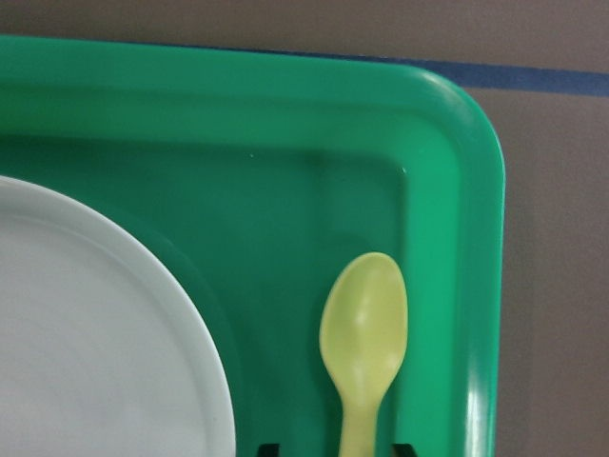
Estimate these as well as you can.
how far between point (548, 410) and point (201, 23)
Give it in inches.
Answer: 8.3
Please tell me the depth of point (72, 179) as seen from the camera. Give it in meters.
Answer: 0.167
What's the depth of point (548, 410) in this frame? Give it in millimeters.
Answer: 183
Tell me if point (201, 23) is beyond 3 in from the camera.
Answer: yes
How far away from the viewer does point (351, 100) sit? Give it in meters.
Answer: 0.143
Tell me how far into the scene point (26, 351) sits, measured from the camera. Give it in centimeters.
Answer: 15.9
